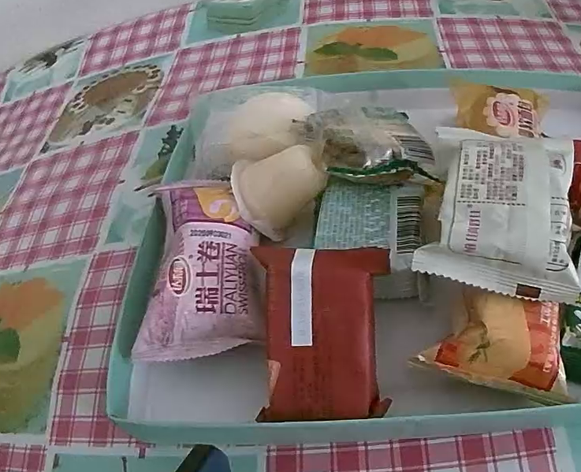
Operator: For this image, determine the depth of the small yellow packet near 502,112. Give it in centimetres. Just the number.
Robot: 23.6
Operator: How far off is the grey-green wrapper near 363,217 from whoever took this picture (centimetres)? Just the number.
Robot: 22.7
Operator: How far is the point at 200,80 from me, looking through this camera (centimetres)? Just the number.
Robot: 41.2
